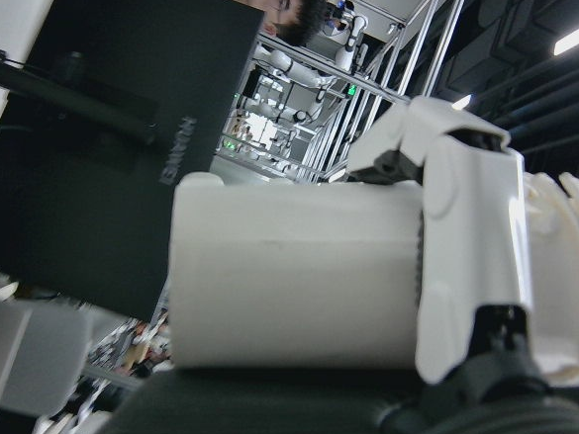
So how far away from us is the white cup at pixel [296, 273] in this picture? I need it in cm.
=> The depth is 11.8 cm.
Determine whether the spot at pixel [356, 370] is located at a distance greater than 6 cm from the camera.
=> yes
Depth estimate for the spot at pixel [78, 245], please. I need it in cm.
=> I'd estimate 66.4 cm.
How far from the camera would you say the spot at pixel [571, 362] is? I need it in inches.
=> About 4.9 in.
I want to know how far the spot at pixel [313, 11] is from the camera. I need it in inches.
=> It's 55.2 in away.
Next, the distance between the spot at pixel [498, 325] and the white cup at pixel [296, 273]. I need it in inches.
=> ~1.9 in
